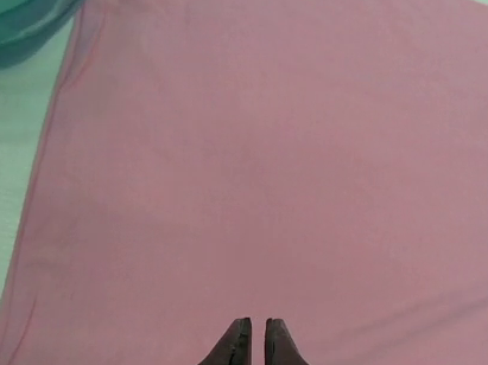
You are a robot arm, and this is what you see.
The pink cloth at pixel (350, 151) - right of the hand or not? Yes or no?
Yes

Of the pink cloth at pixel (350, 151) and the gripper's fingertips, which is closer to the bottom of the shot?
The gripper's fingertips

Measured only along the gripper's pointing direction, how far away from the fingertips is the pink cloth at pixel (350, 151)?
220 millimetres

